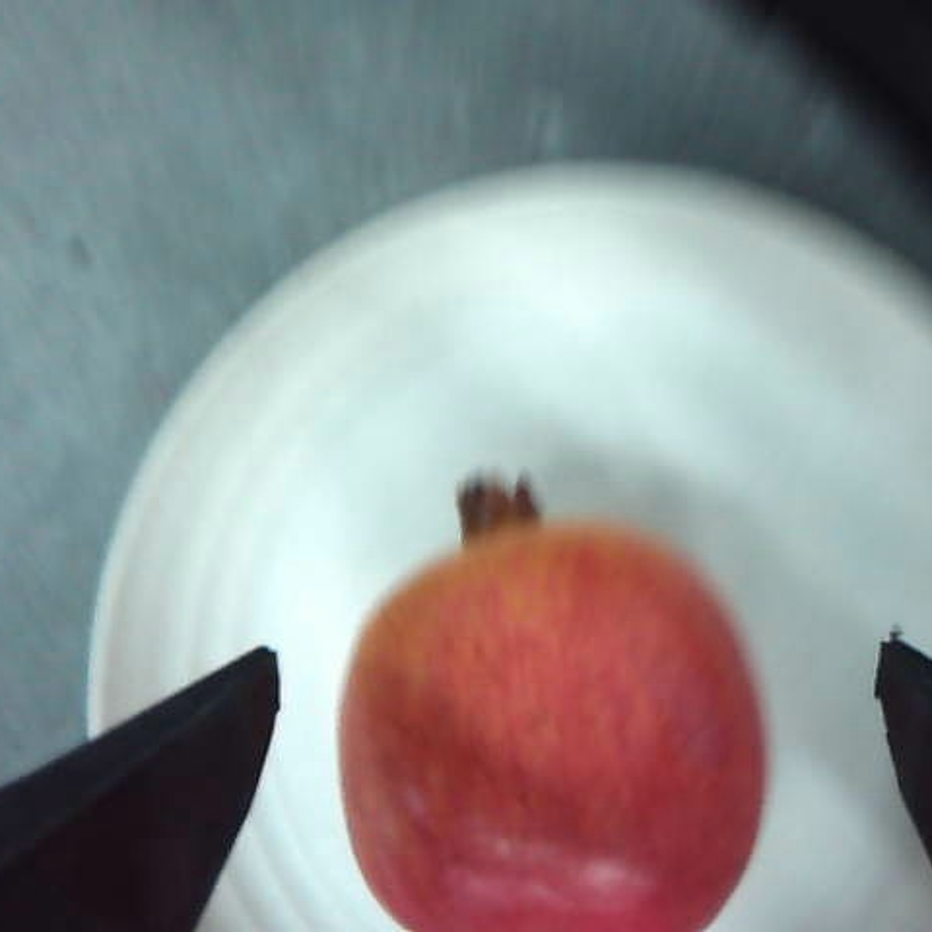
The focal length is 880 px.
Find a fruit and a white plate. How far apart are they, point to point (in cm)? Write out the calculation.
Fruit: pixel (552, 752), depth ~ 12.2 cm
White plate: pixel (703, 364), depth ~ 19.8 cm
Offset in the image plane ~ 7.0 cm
Depth offset = 19.8 - 12.2 = 7.6 cm
Straight-line distance = sqrt(offset in the image plane**2 + depth offset**2) = sqrt(7.0**2 + 7.6**2) = 10.3 cm
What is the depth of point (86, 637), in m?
0.212
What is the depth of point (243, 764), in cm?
10.5
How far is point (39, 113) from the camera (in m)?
0.228
